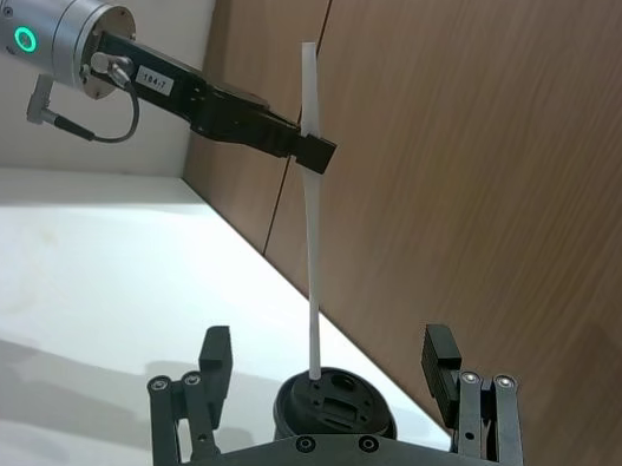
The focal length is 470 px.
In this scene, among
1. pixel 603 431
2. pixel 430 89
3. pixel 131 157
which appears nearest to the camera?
pixel 603 431

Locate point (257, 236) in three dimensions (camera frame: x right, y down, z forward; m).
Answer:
(-0.092, 0.006, 0.801)

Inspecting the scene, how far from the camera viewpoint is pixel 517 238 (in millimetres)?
444

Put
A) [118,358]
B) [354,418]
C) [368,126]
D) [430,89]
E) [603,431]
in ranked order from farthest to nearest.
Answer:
[368,126] > [430,89] > [118,358] > [603,431] > [354,418]

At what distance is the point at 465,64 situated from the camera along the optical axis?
49.0 centimetres

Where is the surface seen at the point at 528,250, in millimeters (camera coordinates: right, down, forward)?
(201, 17, 436)

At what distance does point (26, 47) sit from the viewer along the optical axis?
0.30m

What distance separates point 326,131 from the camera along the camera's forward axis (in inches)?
26.07

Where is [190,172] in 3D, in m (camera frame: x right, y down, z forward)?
(-0.263, -0.131, 1.010)

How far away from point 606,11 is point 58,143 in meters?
0.86

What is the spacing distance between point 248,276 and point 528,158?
41.9 centimetres

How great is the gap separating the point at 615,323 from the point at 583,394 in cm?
6.8

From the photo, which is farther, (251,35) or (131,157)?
(131,157)

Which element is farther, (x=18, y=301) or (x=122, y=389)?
(x=18, y=301)

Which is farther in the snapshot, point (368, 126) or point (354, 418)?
point (368, 126)

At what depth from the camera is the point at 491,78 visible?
0.47 metres

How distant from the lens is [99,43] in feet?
0.97

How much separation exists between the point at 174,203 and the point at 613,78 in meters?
0.72

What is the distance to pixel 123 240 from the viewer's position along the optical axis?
69.1 centimetres

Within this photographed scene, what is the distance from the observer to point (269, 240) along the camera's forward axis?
77.2 centimetres

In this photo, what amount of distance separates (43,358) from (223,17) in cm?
71.2

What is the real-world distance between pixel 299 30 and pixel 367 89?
7.52 inches

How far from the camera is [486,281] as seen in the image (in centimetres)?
46.9
